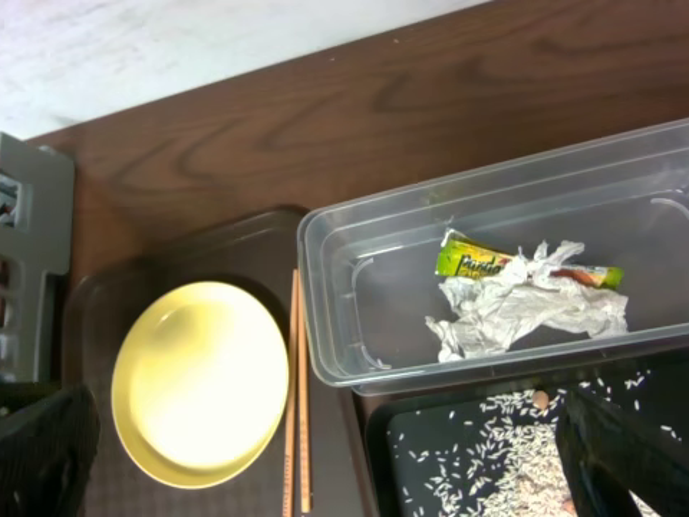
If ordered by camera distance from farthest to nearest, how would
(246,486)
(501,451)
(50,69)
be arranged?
(50,69) → (246,486) → (501,451)

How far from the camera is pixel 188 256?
0.491 metres

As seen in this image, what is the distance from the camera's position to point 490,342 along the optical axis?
14.58 inches

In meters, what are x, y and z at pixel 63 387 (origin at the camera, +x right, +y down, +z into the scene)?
(-0.298, 0.136, 0.478)

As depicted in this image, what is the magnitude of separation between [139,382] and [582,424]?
459 mm

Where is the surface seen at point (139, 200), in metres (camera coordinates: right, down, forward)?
(-0.241, -0.069, 0.535)

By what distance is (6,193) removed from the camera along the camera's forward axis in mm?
485

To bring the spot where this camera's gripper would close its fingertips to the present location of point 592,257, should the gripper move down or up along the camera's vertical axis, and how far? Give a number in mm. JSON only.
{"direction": "up", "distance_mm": 35}

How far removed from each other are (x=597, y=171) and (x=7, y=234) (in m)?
0.560

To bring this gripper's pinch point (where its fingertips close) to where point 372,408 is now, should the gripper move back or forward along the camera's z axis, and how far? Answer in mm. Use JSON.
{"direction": "forward", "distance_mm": 302}

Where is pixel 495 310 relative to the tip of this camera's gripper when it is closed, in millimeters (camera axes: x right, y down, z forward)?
(124, 7, 278)

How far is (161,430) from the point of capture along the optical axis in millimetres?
437

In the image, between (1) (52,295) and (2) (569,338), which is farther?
(1) (52,295)

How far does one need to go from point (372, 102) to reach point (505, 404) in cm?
32.1

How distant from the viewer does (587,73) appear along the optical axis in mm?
445

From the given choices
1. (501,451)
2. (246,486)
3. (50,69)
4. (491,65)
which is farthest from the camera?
(50,69)

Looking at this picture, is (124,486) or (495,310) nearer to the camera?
(495,310)

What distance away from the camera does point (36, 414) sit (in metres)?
0.079

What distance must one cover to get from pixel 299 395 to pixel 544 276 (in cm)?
22.7

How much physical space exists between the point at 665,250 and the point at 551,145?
12.8 cm

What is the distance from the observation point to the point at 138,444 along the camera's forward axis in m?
0.435

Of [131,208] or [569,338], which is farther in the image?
[131,208]

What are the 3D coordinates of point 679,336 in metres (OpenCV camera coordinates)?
(0.239, 0.056, 0.342)

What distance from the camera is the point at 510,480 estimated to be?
14.11 inches

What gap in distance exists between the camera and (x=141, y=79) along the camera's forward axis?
545mm

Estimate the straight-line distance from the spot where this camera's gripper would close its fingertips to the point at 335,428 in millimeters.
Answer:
323

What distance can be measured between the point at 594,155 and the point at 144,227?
45.1 cm
